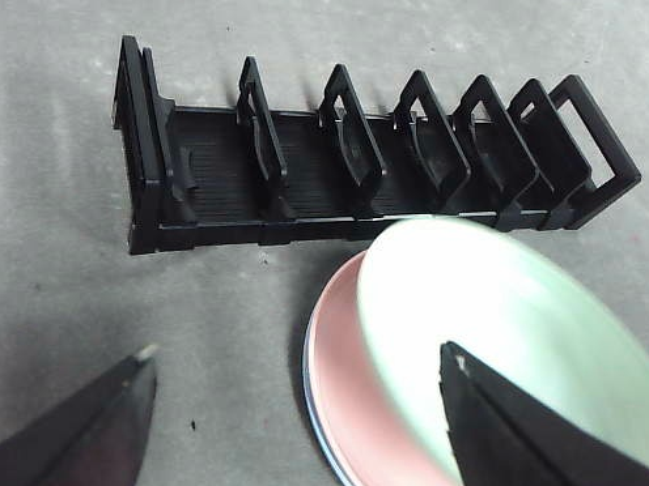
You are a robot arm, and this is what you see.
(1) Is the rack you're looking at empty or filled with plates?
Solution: Empty
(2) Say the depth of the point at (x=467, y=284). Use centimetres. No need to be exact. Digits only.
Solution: 37
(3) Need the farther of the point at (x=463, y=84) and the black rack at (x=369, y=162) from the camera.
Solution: point at (x=463, y=84)
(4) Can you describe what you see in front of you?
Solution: A black rack with upright dividers stands on a grey surface, next to a stack of plates whose pale green top one is tilted near my gripper's fingers.
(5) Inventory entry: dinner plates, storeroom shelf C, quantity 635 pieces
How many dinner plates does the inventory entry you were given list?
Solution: The entry lists 635 pieces.
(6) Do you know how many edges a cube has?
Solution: A cube has 12 edges.
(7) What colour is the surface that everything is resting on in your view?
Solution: Grey
